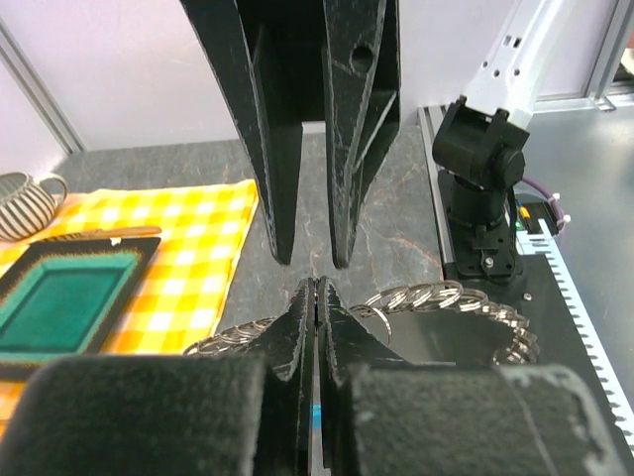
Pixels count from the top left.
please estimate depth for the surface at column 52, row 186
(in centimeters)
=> approx. 70.3 cm
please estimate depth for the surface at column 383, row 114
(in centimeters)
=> approx. 16.9 cm
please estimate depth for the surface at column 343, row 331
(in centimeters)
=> approx. 9.5 cm
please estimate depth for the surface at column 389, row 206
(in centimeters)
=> approx. 53.8 cm
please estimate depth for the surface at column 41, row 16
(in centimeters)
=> approx. 65.8 cm
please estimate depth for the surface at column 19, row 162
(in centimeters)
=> approx. 71.7 cm
